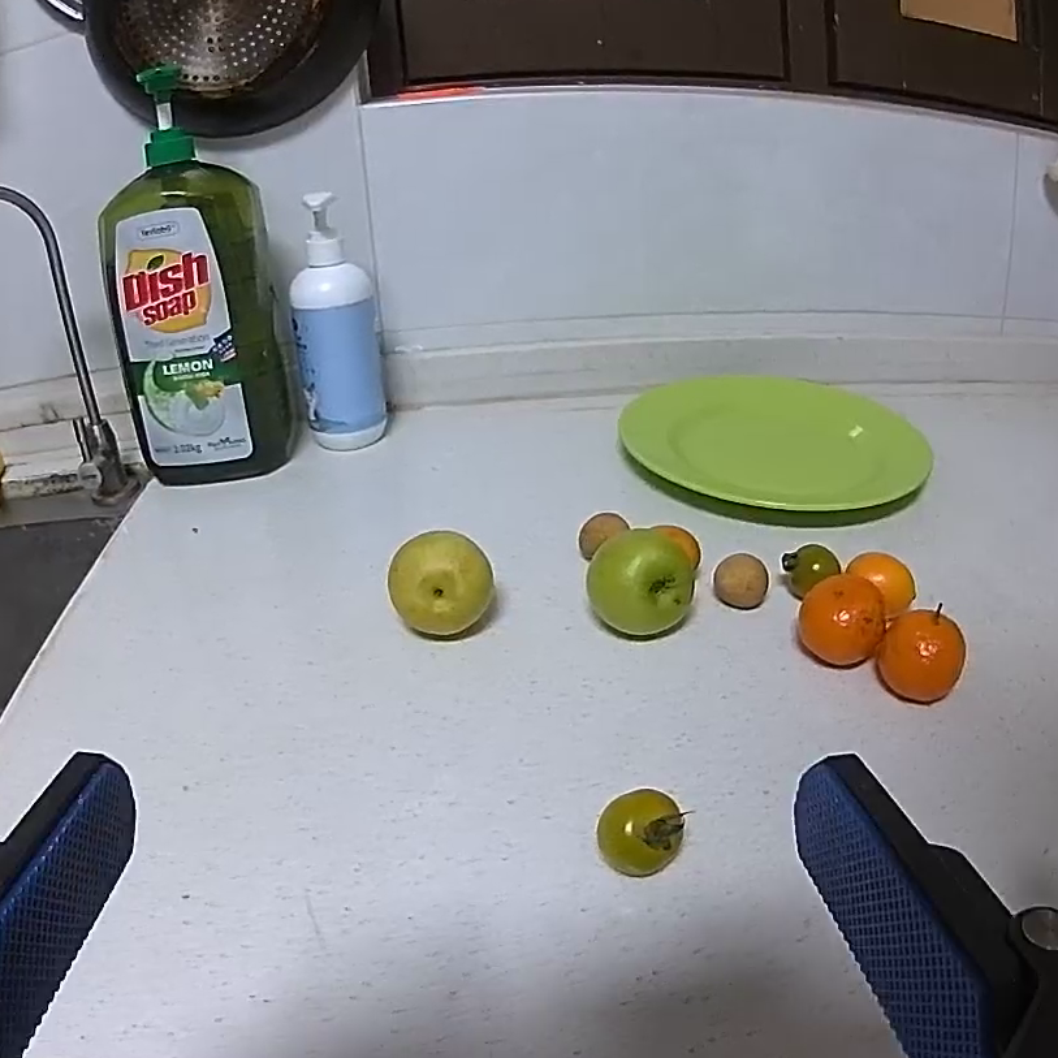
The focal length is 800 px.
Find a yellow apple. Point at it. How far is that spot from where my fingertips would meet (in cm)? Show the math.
Where the fingertips would meet: at (464, 743), depth ≈ 13.1 cm
Yellow apple: at (439, 583), depth ≈ 36.8 cm
Forward = object depth − fingertip depth = 36.8 − 13.1 = 23.7 cm
Right of the fingertips ≈ -1.2 cm
Down from the fingertips ≈ -1.2 cm
Straight-line distance = √(forward² + right² + down²) = √(23.7² + (-1.2)² + (-1.2)²) = 23.8 cm
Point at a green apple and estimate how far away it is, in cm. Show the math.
Pixel: (640, 581)
Edge pixels: (641, 527), (641, 639)
Size in the image = 639 − 527 = 112 px
True size ≈ 5.2 cm
Distance from the camera = focal length × true size ÷ size in the image = 800 × 5.2 ÷ 112 = 37.1 cm
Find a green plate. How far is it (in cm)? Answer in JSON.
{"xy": [774, 447], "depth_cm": 54.0}
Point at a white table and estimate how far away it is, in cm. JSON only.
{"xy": [345, 925], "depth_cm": 24.9}
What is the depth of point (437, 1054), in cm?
20.5
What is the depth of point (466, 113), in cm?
55.7
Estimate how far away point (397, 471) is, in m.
0.557
